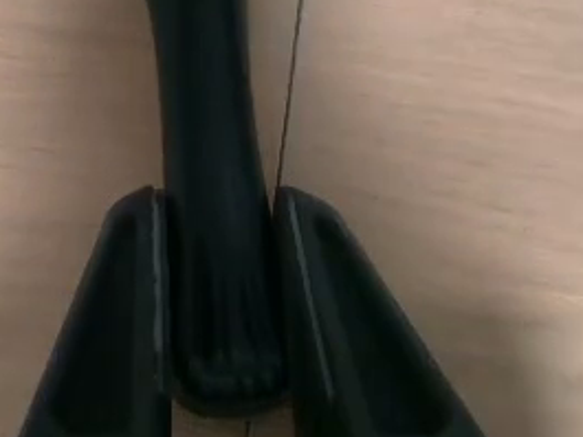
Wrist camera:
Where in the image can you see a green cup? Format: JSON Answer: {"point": null}
